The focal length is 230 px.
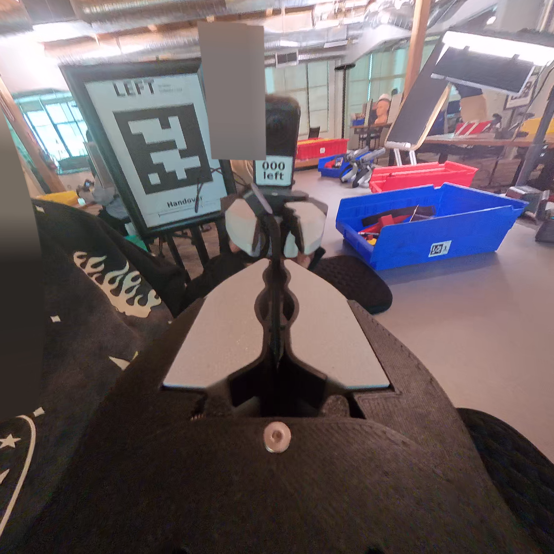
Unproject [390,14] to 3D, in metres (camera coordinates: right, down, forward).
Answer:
(2.196, -5.088, 4.507)

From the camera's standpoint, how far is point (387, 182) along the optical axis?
0.84m

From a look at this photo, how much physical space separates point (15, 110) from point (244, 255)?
6.27 meters

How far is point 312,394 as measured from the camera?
0.232ft

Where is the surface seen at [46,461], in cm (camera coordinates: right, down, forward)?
(-17.8, 14.2, 17.9)

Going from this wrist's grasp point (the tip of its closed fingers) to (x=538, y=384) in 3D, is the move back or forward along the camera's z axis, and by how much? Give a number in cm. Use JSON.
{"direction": "forward", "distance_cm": 11.3}

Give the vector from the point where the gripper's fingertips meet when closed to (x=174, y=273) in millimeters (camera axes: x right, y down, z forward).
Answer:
(-170, 3, 241)

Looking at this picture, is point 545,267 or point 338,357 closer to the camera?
point 338,357

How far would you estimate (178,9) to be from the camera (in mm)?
3303

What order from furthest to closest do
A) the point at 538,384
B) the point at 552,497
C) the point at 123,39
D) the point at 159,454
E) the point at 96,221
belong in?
the point at 123,39 > the point at 96,221 > the point at 538,384 > the point at 552,497 > the point at 159,454

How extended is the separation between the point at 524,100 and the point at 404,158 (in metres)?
2.58

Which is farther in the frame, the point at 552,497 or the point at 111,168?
the point at 111,168

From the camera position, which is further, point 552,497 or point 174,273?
point 174,273

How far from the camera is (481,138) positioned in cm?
213.5

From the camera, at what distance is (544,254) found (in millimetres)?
462

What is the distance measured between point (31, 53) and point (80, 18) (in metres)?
1.89

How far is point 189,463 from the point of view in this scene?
46 mm

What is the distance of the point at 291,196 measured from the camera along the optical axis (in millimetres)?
224

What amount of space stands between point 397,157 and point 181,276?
1346mm

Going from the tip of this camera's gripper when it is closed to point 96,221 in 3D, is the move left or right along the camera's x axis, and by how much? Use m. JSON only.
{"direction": "left", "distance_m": 0.249}

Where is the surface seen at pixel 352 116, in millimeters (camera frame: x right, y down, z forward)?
(1511, -3197, 4637)

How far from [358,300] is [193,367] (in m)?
0.36

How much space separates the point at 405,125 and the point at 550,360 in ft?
4.05

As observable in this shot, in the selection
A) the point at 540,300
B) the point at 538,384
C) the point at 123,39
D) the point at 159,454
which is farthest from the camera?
the point at 123,39

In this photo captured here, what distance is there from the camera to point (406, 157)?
5.041ft

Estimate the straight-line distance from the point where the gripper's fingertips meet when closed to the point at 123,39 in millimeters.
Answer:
6604

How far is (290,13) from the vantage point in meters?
4.72
